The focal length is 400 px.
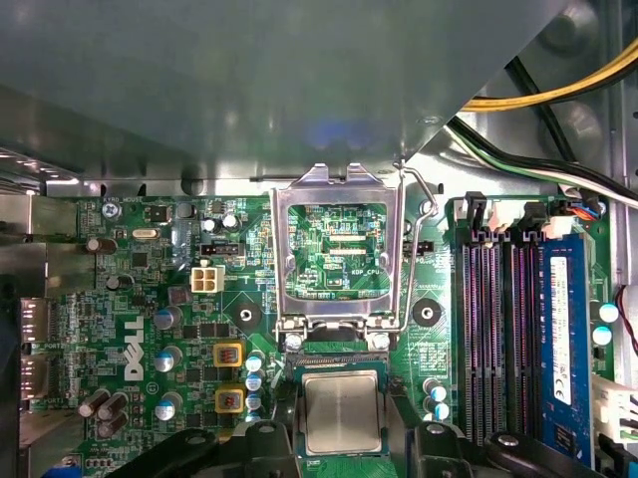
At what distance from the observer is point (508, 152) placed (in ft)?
0.58

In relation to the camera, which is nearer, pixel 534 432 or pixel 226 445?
pixel 226 445

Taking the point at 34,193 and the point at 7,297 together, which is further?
the point at 34,193

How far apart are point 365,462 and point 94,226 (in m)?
0.15

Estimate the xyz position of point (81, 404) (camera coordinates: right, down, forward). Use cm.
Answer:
(-9.1, 6.1, 14.8)

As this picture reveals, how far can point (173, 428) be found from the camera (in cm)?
16.1

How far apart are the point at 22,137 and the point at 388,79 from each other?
102 mm

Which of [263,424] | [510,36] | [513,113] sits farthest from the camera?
[513,113]

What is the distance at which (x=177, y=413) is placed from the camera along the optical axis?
0.16 m

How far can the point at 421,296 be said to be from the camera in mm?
165

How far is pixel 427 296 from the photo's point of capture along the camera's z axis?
0.17m

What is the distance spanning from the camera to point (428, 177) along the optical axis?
17.5 cm

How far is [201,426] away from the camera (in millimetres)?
161

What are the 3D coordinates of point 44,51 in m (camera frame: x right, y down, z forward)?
(-0.045, -0.032, 0.064)

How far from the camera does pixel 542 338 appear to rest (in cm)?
15.7

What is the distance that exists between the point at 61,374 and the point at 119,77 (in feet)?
0.46

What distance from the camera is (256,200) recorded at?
6.48 inches

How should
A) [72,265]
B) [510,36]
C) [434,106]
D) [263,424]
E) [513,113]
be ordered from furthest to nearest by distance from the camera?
1. [513,113]
2. [72,265]
3. [263,424]
4. [434,106]
5. [510,36]

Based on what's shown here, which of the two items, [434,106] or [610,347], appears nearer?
[434,106]

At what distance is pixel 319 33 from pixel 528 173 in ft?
0.45

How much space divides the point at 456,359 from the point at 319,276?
0.07 metres

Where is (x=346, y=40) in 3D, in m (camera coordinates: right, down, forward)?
(0.004, -0.033, 0.063)

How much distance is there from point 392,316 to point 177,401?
0.09 m
